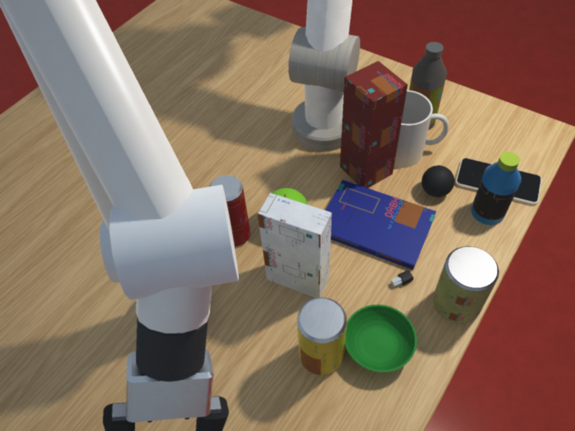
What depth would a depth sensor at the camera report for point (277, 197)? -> 77.2 centimeters
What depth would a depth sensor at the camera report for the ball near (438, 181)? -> 94.7 centimeters
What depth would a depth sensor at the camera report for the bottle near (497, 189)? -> 87.7 centimeters
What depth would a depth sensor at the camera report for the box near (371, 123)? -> 86.9 centimeters
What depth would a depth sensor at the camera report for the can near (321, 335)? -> 71.0 centimeters
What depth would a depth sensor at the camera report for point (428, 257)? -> 91.5 centimeters
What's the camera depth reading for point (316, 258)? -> 78.2 centimeters
